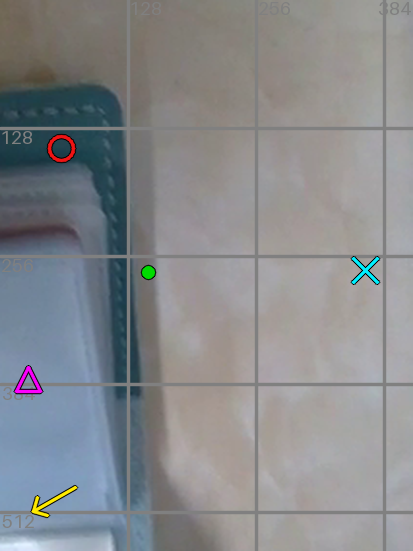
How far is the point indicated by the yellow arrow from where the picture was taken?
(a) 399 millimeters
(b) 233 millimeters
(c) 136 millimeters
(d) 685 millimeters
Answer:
c
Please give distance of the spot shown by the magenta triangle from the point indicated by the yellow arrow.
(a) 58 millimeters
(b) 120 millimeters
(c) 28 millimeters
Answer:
c
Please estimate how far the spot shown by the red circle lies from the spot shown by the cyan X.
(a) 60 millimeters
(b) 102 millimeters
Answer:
a
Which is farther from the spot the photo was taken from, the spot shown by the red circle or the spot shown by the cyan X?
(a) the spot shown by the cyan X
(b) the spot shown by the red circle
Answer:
a
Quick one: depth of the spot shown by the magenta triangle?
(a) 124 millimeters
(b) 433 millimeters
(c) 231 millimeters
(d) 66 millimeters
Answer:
a
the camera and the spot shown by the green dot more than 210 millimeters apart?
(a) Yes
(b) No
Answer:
b
